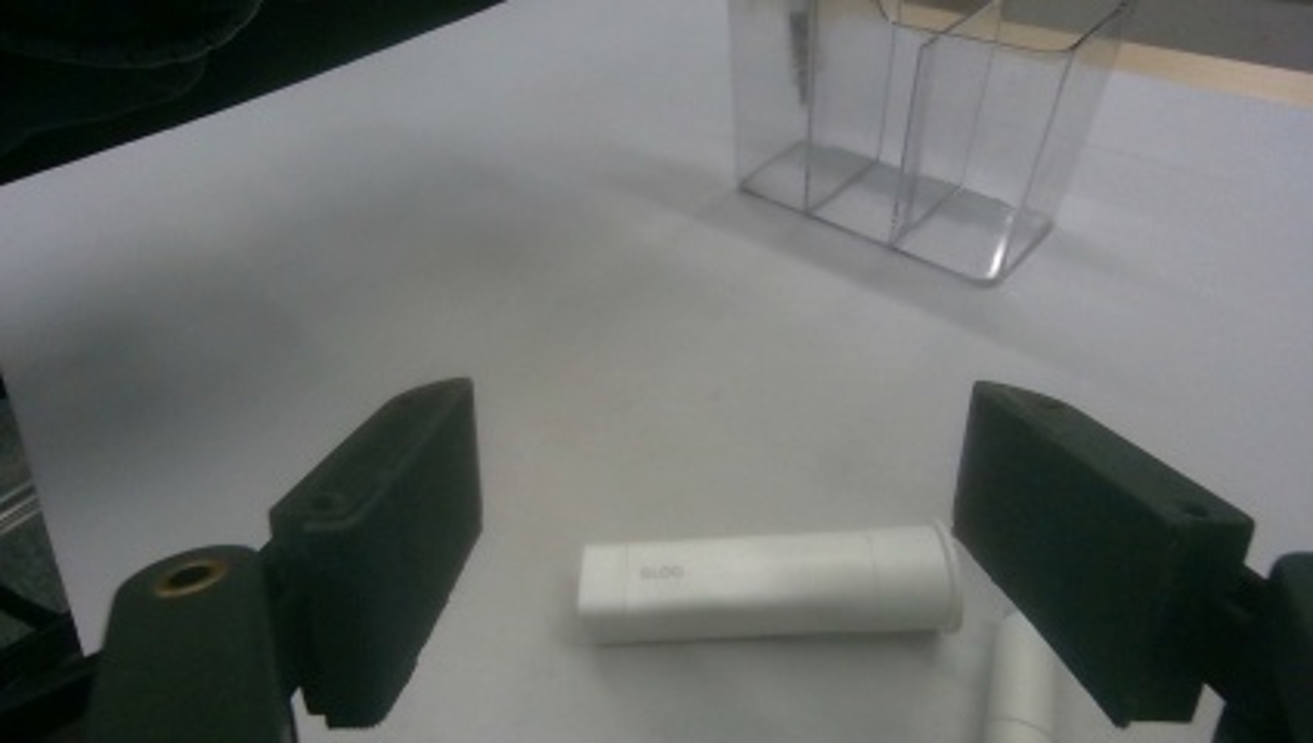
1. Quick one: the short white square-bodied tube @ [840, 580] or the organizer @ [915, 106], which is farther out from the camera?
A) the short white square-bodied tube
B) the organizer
B) the organizer
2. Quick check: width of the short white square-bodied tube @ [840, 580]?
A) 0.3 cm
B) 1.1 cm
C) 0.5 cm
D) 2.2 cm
D) 2.2 cm
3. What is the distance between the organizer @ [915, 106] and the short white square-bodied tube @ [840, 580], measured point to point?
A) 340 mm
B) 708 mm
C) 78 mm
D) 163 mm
D) 163 mm
